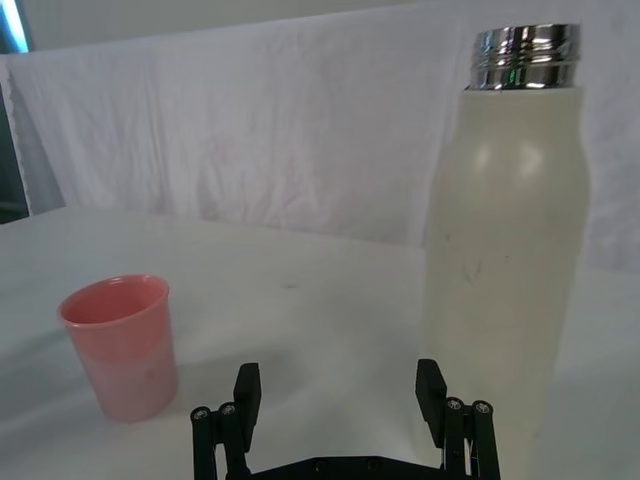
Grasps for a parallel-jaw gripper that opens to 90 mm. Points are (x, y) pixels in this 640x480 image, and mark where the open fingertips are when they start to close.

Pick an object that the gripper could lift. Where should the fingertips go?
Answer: [[50, 358], [189, 315]]

